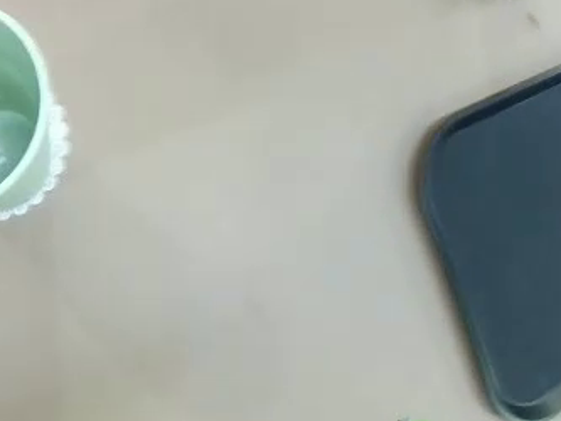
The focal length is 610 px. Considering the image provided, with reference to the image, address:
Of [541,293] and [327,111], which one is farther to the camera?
[541,293]

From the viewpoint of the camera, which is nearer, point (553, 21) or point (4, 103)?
point (4, 103)

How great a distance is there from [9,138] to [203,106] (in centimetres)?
12.8

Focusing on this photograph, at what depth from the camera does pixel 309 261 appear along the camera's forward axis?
16.38 inches

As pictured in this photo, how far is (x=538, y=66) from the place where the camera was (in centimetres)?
48.5

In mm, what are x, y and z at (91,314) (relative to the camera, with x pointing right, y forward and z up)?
(-119, 371, -65)

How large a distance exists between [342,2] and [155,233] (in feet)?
0.705

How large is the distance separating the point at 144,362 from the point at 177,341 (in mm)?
26

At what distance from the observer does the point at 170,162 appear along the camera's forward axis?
1.281 ft

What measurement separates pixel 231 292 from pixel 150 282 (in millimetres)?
54

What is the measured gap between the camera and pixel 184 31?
1.301 feet

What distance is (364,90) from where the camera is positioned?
0.434 meters

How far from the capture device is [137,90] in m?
0.386

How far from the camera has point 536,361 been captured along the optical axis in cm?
46.9

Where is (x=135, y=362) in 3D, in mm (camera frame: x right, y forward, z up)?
(-93, 377, -98)

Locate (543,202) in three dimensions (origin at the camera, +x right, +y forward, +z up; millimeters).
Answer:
(218, 476, 8)

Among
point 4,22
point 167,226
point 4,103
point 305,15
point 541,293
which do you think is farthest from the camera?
point 541,293

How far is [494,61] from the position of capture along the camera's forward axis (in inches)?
18.53

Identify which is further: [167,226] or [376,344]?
[376,344]

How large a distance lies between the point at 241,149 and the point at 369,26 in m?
0.137

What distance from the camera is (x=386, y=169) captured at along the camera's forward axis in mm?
436

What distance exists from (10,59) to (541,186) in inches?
15.99

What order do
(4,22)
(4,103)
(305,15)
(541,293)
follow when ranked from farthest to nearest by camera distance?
(541,293), (305,15), (4,103), (4,22)
